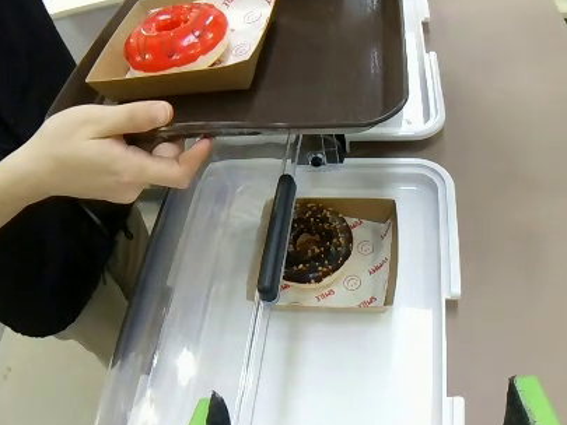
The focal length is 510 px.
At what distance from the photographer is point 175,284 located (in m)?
0.522

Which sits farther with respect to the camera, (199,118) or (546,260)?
(546,260)

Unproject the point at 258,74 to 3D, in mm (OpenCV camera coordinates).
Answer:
(-21, -111, 398)

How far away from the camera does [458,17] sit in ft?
2.599

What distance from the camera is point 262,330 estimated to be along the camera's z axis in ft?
1.603

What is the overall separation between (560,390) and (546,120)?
37.4 centimetres

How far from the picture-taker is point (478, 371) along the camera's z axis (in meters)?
0.430

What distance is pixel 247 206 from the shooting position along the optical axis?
0.572 metres

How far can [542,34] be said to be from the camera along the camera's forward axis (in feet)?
2.423

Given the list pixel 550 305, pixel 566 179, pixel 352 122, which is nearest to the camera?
pixel 352 122

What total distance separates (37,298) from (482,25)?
2.611ft

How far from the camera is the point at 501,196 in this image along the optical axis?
1.795 ft

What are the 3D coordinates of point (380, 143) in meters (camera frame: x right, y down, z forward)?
(0.120, -0.088, 0.623)

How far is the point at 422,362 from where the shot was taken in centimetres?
43.5

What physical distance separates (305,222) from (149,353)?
20.8 cm

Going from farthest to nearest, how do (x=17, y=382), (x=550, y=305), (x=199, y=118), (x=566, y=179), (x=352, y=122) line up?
(x=17, y=382), (x=566, y=179), (x=550, y=305), (x=199, y=118), (x=352, y=122)

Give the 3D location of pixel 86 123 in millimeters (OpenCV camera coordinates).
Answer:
(-143, -65, 345)

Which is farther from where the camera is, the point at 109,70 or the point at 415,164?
the point at 415,164

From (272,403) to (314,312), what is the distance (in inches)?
3.90

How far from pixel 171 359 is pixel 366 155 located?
0.330m

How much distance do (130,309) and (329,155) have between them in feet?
0.896

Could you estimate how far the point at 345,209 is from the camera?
0.544 m

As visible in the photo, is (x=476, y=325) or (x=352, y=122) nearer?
(x=352, y=122)
